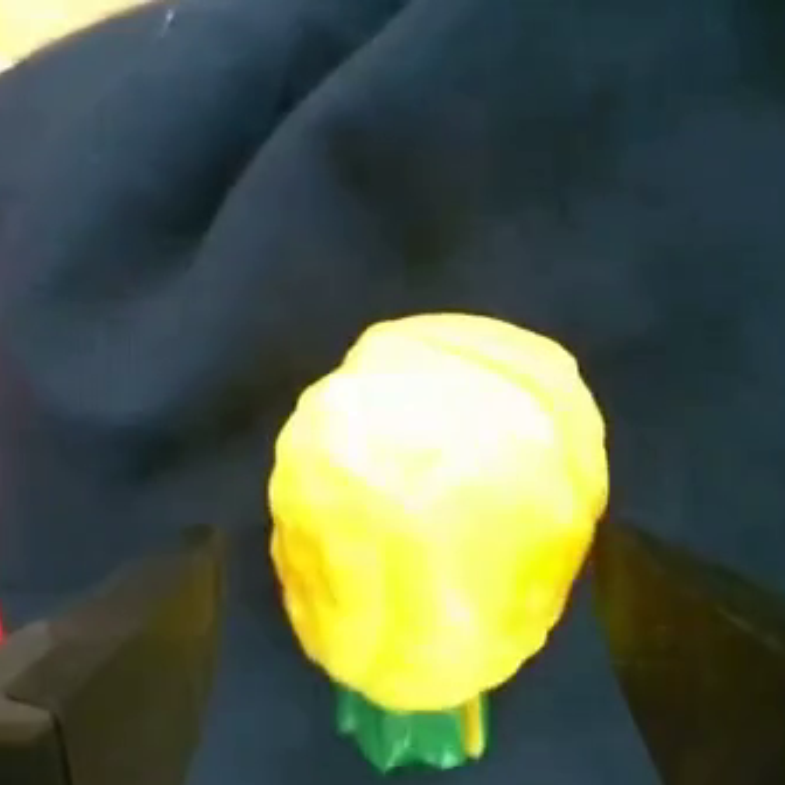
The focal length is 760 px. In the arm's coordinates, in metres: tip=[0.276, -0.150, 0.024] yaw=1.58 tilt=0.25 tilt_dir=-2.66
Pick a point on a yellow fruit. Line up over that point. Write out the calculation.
Yellow fruit: pixel (435, 505)
Going straight down, the gripper lands at: (418, 551)
Offset right in the picture ≈ 0.002 m
Offset up in the picture ≈ 0.009 m
Picture right, in the arm's axes = (cos(yaw), sin(yaw)) = (cos(1.58), sin(1.58)) = (-0.009, 1.000)
Picture up, in the arm's axes = (-sin(yaw), cos(yaw)) = (-1.000, -0.009)
Move = offset right * picture right + offset up * picture up = 0.002 * (-0.009, 1.000) + 0.009 * (-1.000, -0.009) = (-0.009, 0.002) m
Target = tip + move = (0.276, -0.150) + (-0.009, 0.002) = (0.267, -0.148) m
Distance to move = sqrt((-0.009)^2 + 0.002^2) = 0.009 m
Lined up to begin with (within 0.02 m)? 0.009 < 0.02, so yes
